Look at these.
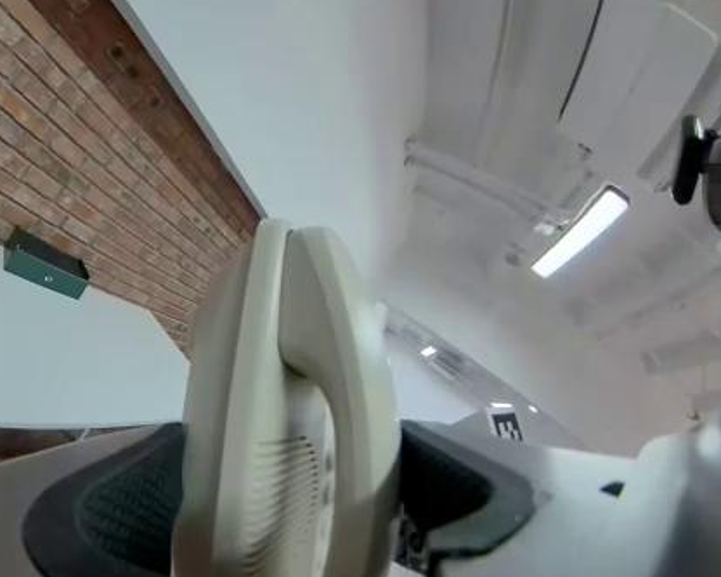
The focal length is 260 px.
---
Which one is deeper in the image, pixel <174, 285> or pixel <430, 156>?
Pixel <430, 156>.
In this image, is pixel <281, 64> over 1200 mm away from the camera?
No.
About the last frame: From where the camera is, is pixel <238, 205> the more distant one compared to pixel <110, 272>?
Yes.
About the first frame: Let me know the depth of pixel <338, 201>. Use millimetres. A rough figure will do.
1611 mm.
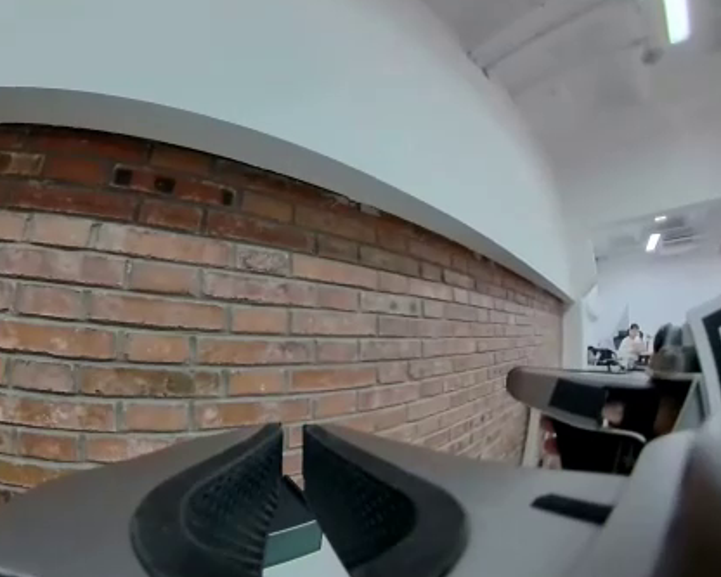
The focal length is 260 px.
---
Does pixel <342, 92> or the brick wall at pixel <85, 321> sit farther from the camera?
Pixel <342, 92>.
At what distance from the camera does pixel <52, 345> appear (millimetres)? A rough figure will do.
217 mm.
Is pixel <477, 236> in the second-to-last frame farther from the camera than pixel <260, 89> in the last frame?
Yes.
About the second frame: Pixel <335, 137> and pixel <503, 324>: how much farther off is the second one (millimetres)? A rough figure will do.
789 mm.
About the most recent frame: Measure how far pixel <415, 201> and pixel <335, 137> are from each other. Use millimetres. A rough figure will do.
247 mm.
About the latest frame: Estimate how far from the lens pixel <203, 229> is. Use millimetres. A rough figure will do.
410 mm.
